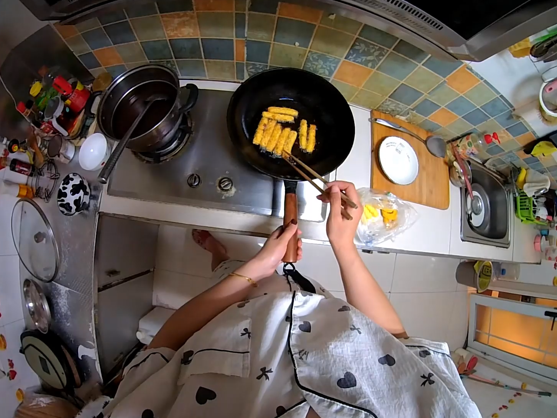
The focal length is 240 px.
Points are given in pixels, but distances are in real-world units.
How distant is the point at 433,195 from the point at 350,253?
588 millimetres

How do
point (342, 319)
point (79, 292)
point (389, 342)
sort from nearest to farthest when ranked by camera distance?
point (389, 342)
point (342, 319)
point (79, 292)

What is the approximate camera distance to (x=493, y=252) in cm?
82.7

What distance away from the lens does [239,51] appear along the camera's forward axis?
55.1 cm

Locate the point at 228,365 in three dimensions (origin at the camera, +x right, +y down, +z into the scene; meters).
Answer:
(-0.054, 0.166, 0.208)

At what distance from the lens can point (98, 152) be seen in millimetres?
594

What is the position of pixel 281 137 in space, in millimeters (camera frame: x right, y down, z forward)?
(8, -196, 625)

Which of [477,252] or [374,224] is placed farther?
[477,252]

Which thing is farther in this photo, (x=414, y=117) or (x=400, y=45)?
(x=414, y=117)

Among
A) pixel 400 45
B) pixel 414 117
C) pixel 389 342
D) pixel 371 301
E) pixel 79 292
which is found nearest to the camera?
pixel 389 342

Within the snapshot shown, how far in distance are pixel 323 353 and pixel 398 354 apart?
0.101 meters

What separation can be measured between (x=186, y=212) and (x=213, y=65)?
1.520ft

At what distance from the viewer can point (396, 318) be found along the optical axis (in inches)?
13.92

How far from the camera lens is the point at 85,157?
1.814 ft

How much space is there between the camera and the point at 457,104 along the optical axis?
0.563 metres

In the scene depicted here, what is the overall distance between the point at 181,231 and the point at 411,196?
149.4cm

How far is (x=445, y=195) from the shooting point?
770 mm

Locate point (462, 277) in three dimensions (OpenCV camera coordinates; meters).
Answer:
(1.574, 0.556, 1.491)

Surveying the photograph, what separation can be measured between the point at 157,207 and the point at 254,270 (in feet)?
1.281

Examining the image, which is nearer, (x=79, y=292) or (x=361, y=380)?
(x=361, y=380)

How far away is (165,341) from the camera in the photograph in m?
0.308

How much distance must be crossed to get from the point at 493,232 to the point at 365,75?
46.26 inches

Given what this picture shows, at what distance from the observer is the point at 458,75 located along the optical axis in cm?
43.5
